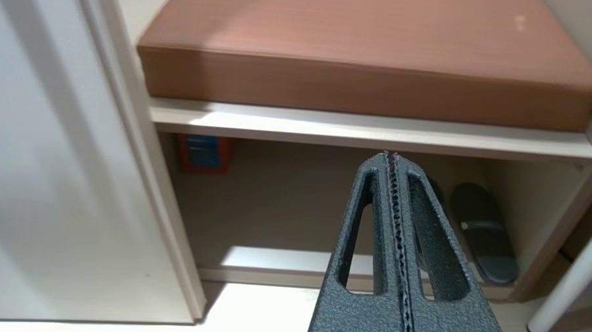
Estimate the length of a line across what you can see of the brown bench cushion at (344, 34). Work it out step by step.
Real size ~ 66.7 cm
Endpoints: (155, 19), (582, 54)
Size in pixels = sqrt((582 - 155)**2 + (54 - 19)**2) = 428 px
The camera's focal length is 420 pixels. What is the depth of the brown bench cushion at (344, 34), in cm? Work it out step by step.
Depth = focal length * real size / size in pixels = 420 * 66.7 / 428 = 65.5 cm
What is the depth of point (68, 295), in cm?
74.6
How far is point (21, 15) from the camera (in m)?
0.401
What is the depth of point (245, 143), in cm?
111.0
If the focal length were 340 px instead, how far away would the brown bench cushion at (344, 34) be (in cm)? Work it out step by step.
Depth = focal length * real size / size in pixels = 340 * 66.7 / 428 = 53.0 cm
